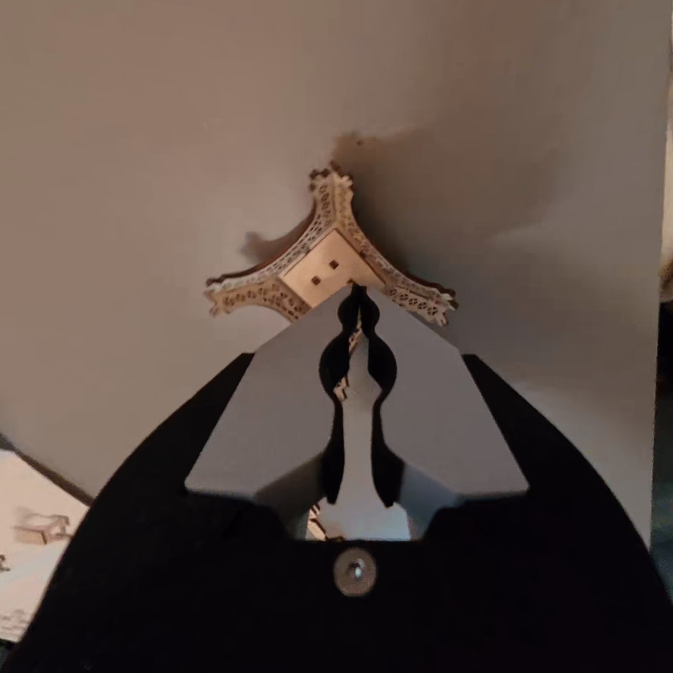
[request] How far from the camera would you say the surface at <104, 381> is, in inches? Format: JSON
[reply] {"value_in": 8.1}
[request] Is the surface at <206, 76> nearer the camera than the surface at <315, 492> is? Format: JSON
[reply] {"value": false}
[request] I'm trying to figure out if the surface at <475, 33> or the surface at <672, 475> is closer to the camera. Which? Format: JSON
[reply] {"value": "surface at <475, 33>"}
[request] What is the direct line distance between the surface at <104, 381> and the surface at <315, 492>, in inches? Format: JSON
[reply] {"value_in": 7.0}
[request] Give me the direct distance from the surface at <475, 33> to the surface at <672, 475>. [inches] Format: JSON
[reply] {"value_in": 12.9}
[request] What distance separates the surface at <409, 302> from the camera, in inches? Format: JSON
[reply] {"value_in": 5.7}
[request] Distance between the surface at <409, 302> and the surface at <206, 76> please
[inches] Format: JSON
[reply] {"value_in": 4.4}
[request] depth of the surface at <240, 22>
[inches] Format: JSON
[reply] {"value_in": 4.7}
